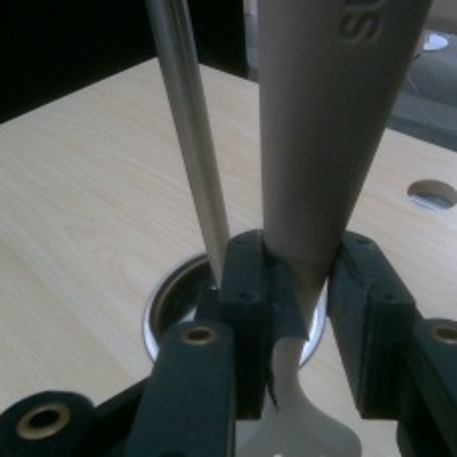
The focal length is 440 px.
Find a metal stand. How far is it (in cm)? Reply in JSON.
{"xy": [184, 136], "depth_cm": 22.9}
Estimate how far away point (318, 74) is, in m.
0.061
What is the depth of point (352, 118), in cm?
6.6
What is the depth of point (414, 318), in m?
0.074
